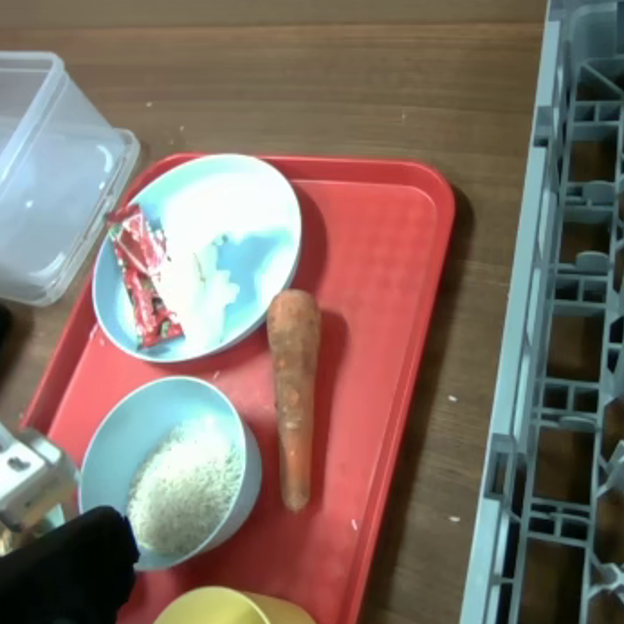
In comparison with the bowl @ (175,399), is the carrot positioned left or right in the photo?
Right.
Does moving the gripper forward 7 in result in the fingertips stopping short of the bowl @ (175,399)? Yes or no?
Yes.
